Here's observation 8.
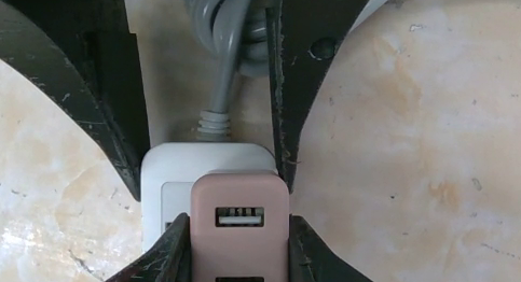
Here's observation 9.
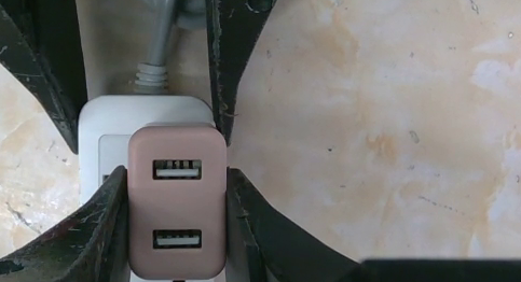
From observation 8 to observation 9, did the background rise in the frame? yes
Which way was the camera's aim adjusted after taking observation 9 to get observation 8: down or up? up
